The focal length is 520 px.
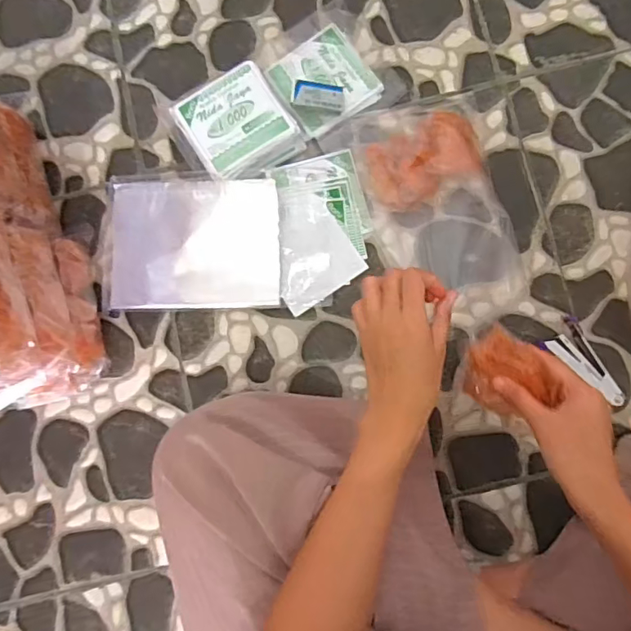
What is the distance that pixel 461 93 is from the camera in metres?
0.528

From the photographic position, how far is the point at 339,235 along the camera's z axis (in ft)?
1.712

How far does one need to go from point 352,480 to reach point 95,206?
40.9cm

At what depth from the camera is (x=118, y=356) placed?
1.836 ft

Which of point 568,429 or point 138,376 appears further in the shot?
point 138,376

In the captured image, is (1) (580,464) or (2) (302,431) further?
(2) (302,431)

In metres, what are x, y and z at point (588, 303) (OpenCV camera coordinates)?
(0.274, -0.012, 0.491)

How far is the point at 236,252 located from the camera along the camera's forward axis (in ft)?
1.742

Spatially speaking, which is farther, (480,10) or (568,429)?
(480,10)

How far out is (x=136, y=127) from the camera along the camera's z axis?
582 millimetres

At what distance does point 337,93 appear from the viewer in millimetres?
528

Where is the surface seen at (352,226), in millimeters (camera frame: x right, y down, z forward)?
(41, -93, 535)

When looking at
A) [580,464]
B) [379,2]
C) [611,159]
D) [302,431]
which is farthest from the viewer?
[379,2]

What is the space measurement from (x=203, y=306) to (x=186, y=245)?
0.065 m

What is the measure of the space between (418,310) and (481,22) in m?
0.350

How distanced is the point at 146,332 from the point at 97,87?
279 mm

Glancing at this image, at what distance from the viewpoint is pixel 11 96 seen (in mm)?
596

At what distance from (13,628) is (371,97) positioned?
2.082ft

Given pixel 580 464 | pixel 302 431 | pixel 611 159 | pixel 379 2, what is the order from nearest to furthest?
pixel 580 464 < pixel 302 431 < pixel 611 159 < pixel 379 2

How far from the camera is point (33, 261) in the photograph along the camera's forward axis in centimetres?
48.1

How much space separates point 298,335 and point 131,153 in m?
0.274

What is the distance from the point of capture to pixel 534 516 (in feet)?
1.567

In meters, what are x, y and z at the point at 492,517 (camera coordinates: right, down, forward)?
(0.171, 0.193, 0.486)
